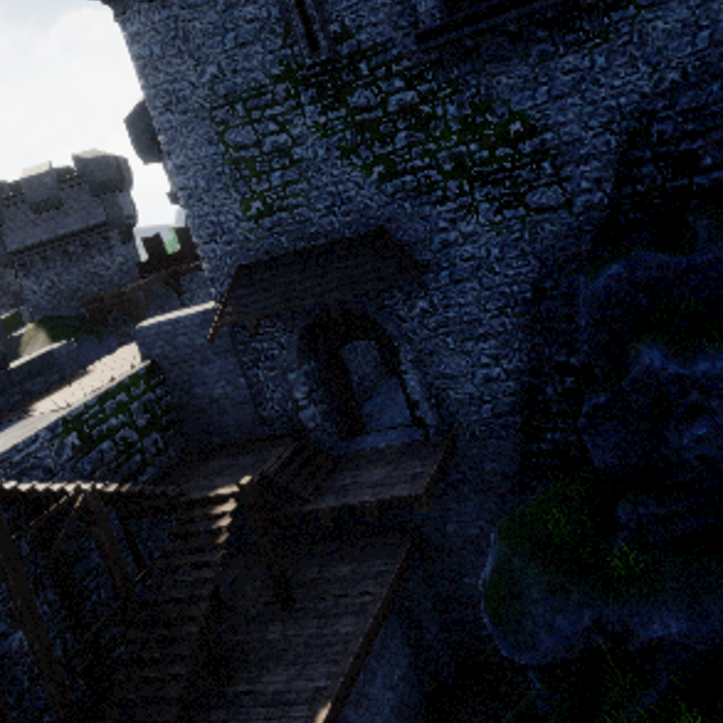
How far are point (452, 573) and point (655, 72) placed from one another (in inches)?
536

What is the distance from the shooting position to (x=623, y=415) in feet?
50.8

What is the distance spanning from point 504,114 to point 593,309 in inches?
195

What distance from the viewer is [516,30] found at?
635 inches

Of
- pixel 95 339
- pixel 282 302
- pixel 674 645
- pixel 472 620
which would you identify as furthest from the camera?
pixel 95 339

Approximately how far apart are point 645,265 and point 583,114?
3.93m

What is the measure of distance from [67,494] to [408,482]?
7.26 meters

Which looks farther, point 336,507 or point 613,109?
point 336,507

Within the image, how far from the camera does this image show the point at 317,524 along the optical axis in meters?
23.0

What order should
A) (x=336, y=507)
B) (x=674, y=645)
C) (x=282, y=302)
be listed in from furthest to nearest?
(x=282, y=302) > (x=336, y=507) > (x=674, y=645)

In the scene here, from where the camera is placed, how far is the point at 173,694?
1661 centimetres

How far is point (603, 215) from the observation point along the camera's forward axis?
1739cm

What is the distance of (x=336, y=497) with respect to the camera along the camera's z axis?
1937cm

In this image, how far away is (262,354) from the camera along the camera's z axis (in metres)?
21.8

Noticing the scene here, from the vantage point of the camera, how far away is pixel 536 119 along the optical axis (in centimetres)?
1710

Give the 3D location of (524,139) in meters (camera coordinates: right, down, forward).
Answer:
(3.75, -5.13, 17.34)

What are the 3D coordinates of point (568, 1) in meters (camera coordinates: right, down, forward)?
(4.48, -7.77, 15.75)

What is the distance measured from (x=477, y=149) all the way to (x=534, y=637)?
401 inches

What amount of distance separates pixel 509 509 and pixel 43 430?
1137cm

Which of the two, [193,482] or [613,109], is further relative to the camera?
[193,482]

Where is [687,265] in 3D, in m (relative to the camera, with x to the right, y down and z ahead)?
(6.27, -1.91, 14.84)

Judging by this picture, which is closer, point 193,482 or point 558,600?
point 558,600

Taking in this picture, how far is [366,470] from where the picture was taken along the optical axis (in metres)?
20.3
